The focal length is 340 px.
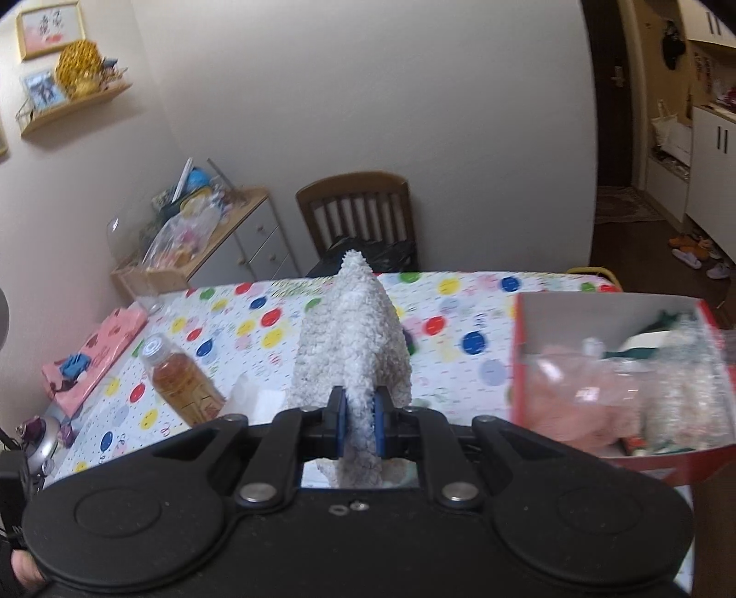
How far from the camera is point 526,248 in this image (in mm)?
1237

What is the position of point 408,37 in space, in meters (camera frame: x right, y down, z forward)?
(0.153, -0.879, 0.819)

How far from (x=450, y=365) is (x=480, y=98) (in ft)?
3.081

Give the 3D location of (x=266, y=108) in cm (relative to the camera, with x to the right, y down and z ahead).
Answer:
(-34.2, -74.7, 105.6)

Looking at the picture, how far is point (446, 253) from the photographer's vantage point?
133.2 centimetres

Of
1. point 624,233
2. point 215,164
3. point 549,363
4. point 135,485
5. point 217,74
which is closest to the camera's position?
point 135,485

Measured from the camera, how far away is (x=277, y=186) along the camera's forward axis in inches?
49.88

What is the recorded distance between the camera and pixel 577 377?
0.270 meters

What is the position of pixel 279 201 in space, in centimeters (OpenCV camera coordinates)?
(-32.7, -45.3, 131.0)

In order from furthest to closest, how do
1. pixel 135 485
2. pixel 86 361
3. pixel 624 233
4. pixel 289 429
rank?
pixel 624 233, pixel 86 361, pixel 289 429, pixel 135 485

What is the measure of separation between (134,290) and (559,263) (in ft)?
4.962

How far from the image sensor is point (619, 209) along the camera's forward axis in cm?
196.7

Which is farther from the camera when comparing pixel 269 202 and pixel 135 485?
pixel 269 202

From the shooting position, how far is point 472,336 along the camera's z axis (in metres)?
0.487

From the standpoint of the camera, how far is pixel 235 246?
1.076 metres

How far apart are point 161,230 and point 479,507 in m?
1.122

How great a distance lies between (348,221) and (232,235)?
1.505ft

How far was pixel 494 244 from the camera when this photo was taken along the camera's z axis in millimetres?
1260

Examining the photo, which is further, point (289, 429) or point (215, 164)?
point (215, 164)

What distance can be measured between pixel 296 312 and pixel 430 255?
853 millimetres

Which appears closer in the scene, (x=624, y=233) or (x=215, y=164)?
(x=215, y=164)

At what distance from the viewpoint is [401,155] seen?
1.108 m

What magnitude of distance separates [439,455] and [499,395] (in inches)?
14.67
